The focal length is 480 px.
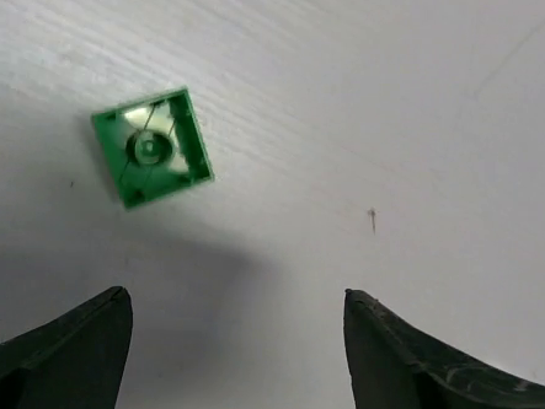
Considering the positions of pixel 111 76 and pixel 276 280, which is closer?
pixel 111 76

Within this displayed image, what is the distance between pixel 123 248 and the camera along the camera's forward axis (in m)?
0.177

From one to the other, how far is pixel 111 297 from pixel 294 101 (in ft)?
0.349

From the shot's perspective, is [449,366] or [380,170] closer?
[449,366]

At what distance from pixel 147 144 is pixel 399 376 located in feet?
0.350

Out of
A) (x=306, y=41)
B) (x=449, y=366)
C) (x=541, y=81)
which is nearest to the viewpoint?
(x=449, y=366)

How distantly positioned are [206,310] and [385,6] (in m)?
0.143

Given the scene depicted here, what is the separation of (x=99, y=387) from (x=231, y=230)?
0.292 ft

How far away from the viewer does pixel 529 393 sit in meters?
0.069

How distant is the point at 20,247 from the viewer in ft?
0.537

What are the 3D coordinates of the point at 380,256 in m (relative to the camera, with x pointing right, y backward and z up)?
(0.049, -0.220, -0.024)

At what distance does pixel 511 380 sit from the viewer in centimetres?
7.9

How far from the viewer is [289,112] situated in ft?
0.636

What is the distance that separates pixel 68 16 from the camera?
160 millimetres

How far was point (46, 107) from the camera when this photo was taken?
161 mm

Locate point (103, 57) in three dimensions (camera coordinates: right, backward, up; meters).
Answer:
(-0.057, -0.166, 0.050)

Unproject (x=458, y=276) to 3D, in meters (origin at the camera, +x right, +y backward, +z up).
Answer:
(0.092, -0.239, -0.036)

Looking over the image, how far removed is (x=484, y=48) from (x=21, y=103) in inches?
7.55

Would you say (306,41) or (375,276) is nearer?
(306,41)

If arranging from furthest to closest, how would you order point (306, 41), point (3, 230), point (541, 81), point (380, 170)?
1. point (541, 81)
2. point (380, 170)
3. point (306, 41)
4. point (3, 230)

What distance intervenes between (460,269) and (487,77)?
0.090 m

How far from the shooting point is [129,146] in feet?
0.510

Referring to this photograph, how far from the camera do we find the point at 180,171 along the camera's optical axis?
0.530 ft
